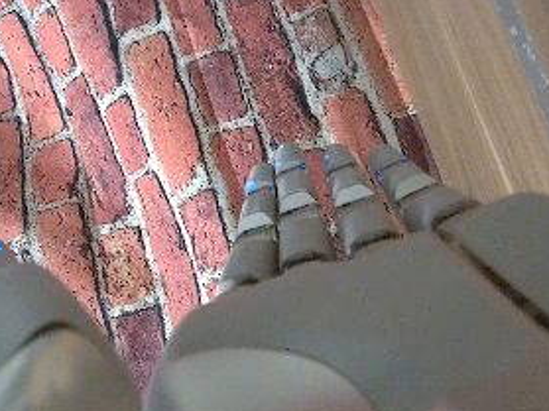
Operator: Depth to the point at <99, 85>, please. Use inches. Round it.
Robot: Estimated at 21 inches.
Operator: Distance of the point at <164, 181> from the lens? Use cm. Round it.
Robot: It's 52 centimetres away.
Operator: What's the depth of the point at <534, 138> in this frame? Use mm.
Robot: Somewhere near 299 millimetres.
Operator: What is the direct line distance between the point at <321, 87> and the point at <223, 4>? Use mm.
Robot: That's roughly 162 millimetres.
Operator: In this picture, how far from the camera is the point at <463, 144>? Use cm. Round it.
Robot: It's roughly 42 centimetres from the lens.
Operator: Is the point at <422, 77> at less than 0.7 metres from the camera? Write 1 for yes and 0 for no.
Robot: 1
